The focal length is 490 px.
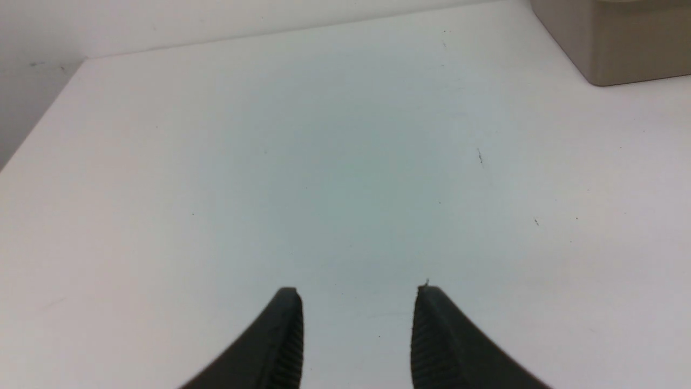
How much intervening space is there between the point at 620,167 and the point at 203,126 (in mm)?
326

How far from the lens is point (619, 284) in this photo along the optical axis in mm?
264

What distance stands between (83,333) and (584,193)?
316mm

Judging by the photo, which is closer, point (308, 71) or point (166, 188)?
point (166, 188)

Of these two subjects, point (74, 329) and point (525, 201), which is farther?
point (525, 201)

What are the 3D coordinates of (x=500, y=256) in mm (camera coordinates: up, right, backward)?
(-33, 89, -286)

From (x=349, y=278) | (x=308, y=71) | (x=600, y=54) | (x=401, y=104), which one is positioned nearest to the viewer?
(x=349, y=278)

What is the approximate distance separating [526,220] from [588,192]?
4.8 cm

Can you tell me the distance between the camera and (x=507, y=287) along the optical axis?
10.67 inches

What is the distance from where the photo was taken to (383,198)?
33.4cm

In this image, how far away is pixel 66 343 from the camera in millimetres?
278

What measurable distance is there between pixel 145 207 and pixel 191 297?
10.0 centimetres

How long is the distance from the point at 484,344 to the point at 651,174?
293 mm

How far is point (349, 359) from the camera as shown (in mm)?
251

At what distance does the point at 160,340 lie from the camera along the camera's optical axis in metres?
0.273

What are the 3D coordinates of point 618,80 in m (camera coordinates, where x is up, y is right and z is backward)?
(0.095, 0.214, -0.388)

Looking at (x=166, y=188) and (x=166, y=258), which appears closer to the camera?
(x=166, y=258)

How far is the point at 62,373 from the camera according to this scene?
0.265 metres

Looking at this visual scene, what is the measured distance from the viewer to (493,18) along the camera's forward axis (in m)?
0.507

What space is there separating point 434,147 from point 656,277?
16.6 centimetres

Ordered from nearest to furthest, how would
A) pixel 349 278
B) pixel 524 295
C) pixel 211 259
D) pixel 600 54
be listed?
1. pixel 524 295
2. pixel 349 278
3. pixel 211 259
4. pixel 600 54

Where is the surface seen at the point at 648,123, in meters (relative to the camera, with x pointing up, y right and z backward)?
(0.056, 0.219, -0.357)

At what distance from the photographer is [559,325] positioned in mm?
251
